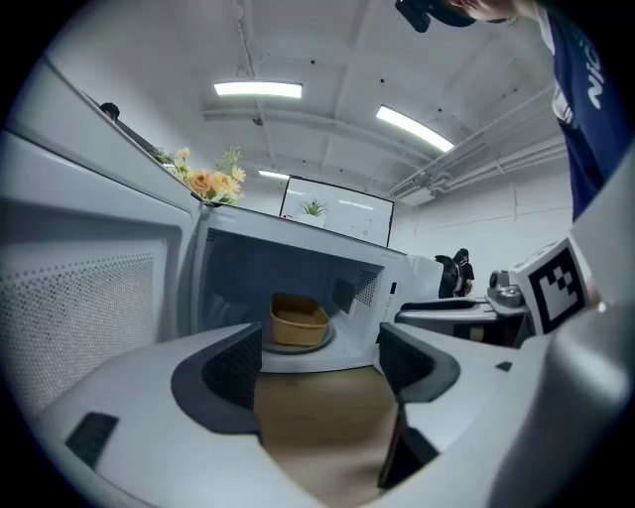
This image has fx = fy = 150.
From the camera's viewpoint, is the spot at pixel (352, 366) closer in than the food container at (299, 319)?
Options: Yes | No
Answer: Yes
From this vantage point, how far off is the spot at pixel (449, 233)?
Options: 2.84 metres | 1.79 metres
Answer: 2.84 metres
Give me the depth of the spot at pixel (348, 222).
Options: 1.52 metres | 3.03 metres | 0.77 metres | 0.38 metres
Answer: 1.52 metres
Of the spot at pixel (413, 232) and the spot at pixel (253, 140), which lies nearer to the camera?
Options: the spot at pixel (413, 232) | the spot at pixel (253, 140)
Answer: the spot at pixel (253, 140)
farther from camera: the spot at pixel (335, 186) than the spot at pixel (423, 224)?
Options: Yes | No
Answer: No
